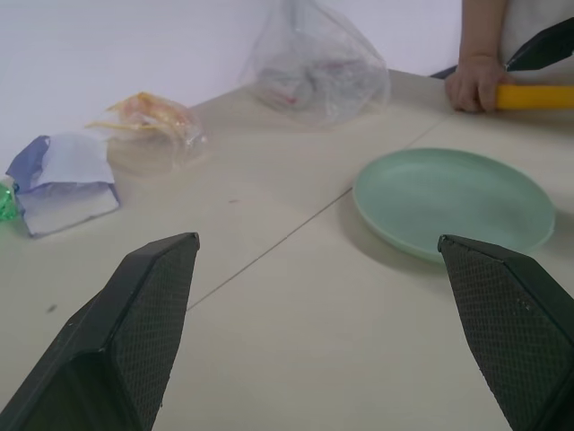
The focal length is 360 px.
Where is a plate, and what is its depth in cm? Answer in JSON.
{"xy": [454, 193], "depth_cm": 39.2}
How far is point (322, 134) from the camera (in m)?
0.55
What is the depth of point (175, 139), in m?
0.49
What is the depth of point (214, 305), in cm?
29.7
